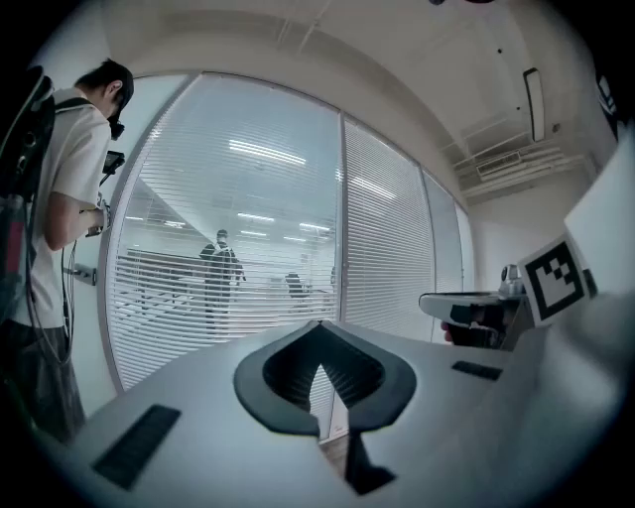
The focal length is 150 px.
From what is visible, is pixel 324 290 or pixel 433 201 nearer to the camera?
pixel 324 290

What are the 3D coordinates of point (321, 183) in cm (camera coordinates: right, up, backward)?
(1.6, 30.9, -63.0)

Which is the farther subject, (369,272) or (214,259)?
(369,272)

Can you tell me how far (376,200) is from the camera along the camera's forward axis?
758 mm

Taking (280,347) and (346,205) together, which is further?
(346,205)

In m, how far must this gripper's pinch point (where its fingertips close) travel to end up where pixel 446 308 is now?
0.138

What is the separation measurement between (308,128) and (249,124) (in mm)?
282

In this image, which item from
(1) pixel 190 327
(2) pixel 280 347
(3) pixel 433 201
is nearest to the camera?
(2) pixel 280 347

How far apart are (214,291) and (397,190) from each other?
108.6cm

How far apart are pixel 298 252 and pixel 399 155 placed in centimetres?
107.6

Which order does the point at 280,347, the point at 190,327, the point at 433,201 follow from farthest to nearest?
the point at 433,201, the point at 190,327, the point at 280,347

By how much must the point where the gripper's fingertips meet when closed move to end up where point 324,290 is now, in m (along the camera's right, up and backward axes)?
(0.019, -0.101, -0.489)

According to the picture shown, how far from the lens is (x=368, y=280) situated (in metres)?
0.682

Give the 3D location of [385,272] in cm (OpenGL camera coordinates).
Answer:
(34.8, -10.3, -73.6)

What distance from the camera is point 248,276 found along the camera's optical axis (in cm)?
48.2

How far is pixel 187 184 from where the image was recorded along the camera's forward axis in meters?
0.402

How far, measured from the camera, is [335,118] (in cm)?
70.4

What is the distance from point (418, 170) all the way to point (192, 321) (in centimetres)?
168.9

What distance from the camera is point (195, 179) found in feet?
1.362

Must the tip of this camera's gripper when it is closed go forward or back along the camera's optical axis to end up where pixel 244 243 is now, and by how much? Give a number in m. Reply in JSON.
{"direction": "forward", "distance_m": 0.375}

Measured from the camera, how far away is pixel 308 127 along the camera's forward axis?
620 mm

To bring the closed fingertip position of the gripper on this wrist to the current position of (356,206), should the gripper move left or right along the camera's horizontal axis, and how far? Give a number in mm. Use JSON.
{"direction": "right", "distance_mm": 176}

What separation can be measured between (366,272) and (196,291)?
683 millimetres

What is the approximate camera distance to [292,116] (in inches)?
23.13

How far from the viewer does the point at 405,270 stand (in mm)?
809

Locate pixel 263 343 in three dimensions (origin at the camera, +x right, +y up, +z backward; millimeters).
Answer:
(-31, -51, -73)

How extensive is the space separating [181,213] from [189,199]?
55mm
